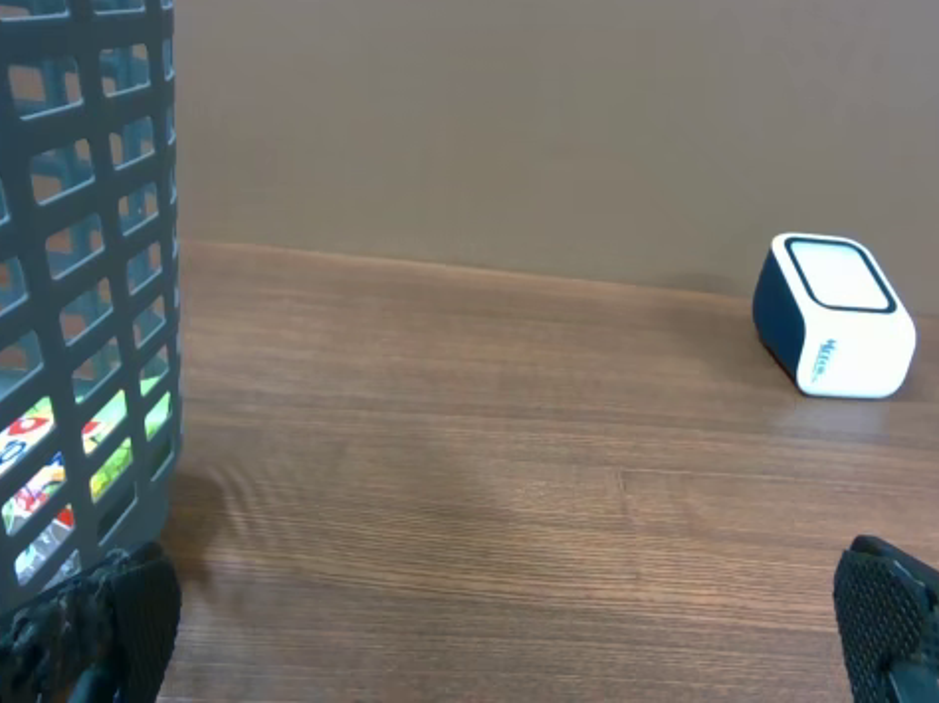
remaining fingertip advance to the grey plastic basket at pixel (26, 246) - 94 mm
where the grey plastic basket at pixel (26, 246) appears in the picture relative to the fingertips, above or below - above
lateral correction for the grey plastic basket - left
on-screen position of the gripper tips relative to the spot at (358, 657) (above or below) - above
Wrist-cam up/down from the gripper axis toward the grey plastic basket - up
